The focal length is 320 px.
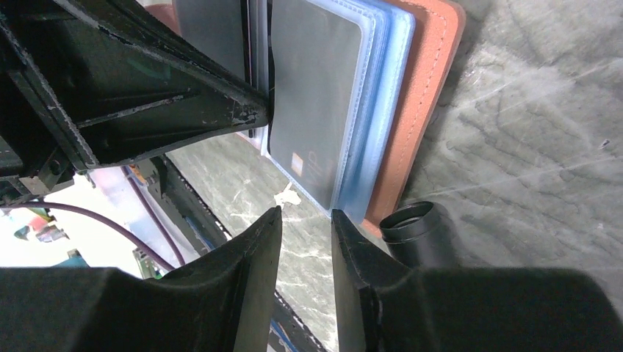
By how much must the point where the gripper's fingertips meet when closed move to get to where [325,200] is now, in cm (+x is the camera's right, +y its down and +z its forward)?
(1.0, -0.6, 0.5)

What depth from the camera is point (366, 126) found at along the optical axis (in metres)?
0.12

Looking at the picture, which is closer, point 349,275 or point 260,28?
point 349,275

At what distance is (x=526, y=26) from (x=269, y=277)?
0.11 meters

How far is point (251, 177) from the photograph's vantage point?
0.735 ft

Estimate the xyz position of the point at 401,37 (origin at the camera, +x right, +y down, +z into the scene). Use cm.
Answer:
(2.5, -4.0, 9.4)

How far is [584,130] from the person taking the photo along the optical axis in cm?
8.4

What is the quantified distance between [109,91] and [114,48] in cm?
1.9

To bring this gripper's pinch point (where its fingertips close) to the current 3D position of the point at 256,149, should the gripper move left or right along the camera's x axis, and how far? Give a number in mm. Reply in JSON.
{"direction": "left", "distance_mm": 33}

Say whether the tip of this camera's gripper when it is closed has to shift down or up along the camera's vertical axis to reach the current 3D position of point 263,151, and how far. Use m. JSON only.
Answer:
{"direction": "up", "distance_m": 0.032}

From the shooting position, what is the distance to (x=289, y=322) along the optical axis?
30.7 cm

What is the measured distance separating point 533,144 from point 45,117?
170 mm

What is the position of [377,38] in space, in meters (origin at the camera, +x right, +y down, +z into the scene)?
(0.018, -0.041, 0.097)

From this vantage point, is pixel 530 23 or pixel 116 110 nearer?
pixel 530 23

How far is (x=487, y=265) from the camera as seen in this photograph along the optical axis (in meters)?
0.12

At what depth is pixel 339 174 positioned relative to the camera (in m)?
0.14

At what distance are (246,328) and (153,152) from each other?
105mm

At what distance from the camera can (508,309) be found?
0.03 m

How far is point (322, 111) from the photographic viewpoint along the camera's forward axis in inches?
5.12

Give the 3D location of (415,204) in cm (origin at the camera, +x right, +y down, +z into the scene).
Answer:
(4.0, 1.2, 12.9)

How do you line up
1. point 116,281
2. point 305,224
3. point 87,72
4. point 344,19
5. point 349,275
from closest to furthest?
point 116,281, point 349,275, point 344,19, point 87,72, point 305,224

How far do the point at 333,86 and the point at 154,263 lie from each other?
0.81 metres

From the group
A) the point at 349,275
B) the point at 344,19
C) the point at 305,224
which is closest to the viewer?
the point at 349,275

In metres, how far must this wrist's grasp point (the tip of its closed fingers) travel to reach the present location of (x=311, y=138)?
0.04

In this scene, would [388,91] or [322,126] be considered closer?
[388,91]

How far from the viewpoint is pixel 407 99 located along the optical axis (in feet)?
0.35

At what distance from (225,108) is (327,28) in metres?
0.07
